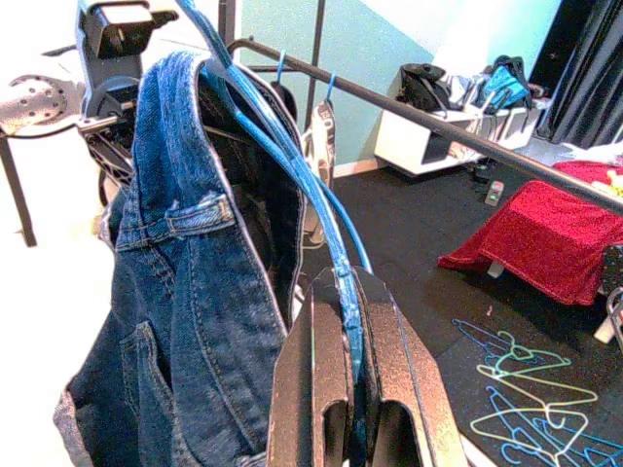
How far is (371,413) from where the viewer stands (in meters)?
0.068

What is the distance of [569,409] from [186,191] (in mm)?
1418

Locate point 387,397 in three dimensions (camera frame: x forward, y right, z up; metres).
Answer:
(0.065, 0.013, -0.028)

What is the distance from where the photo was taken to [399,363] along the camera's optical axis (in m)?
0.071

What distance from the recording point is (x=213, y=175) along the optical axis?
0.527ft

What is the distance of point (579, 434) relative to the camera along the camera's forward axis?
111.8 centimetres

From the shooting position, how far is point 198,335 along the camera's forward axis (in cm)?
18.3

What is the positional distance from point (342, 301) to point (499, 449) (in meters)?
1.244

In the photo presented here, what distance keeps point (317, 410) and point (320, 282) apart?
3.0cm

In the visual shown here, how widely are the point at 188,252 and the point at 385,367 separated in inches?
5.07

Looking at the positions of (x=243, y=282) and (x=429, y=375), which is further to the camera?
(x=243, y=282)

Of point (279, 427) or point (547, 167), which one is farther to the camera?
point (547, 167)

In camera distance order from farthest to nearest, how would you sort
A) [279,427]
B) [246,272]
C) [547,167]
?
[547,167] → [246,272] → [279,427]

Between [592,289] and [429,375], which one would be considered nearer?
[429,375]

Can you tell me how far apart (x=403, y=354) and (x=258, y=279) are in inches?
4.31

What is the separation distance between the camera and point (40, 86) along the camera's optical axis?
34.1 cm

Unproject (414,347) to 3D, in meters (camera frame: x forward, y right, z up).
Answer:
(0.075, 0.020, -0.023)

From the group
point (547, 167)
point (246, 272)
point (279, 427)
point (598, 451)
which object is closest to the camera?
point (279, 427)

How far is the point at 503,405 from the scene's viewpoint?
1.165m

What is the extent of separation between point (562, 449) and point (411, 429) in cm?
134.7

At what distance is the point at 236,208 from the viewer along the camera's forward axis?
16.4 centimetres

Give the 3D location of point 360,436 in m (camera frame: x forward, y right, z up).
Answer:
(0.071, 0.009, -0.038)

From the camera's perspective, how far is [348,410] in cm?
6.5
